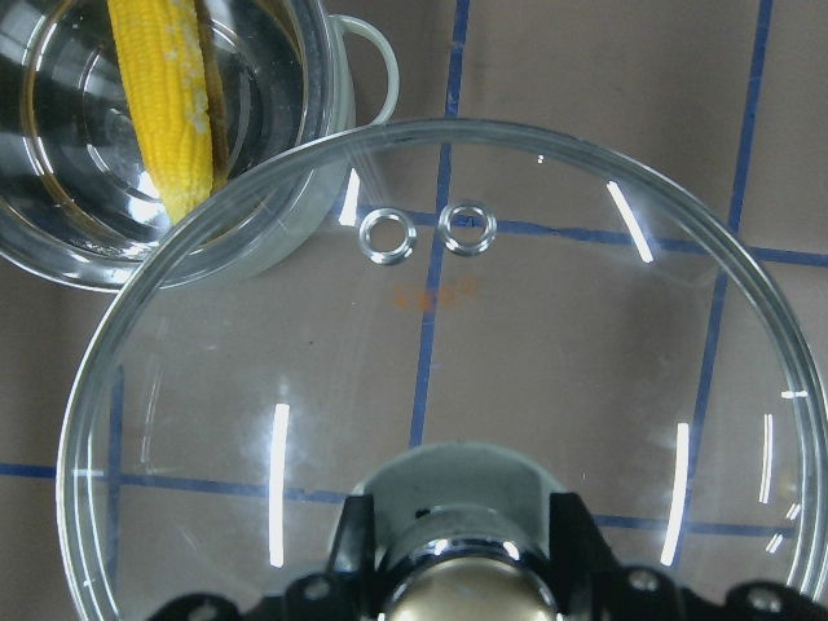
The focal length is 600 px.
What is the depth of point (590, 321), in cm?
48.5
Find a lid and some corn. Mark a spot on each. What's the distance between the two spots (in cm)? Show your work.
Lid: at (547, 304), depth ≈ 48.1 cm
Corn: at (157, 31), depth ≈ 36.7 cm
Gap across the image ≈ 31.2 cm
Depth gap = 48.1 - 36.7 = 11.4 cm
Total distance = √(gap across the image² + depth gap²) = √(31.2² + 11.4²) = 33.2 cm
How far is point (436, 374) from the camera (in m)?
0.479
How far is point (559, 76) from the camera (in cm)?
47.2
